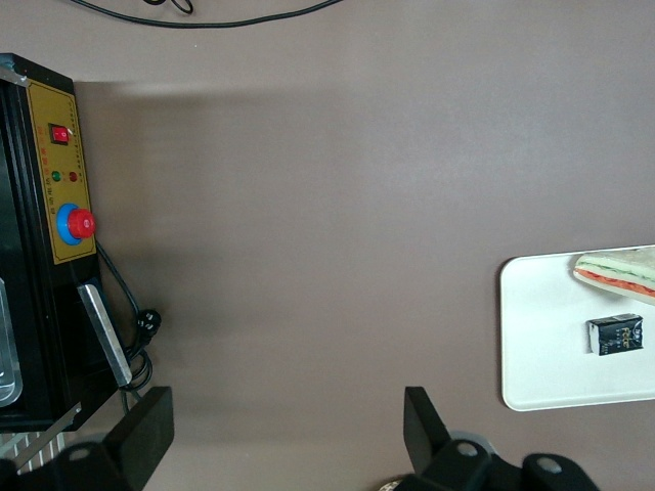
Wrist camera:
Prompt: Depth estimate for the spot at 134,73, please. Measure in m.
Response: Roughly 0.533 m.

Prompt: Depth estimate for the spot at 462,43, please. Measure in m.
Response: Roughly 0.545 m.

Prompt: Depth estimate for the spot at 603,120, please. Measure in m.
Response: Roughly 0.570 m.

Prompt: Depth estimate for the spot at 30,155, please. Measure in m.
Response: Roughly 0.420 m.

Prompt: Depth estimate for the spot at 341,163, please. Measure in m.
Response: Roughly 0.565 m.

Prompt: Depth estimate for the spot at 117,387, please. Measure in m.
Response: Roughly 0.572 m.

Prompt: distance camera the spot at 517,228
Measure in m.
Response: Roughly 0.586 m.

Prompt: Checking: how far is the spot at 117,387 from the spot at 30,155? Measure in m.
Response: Roughly 0.335 m.

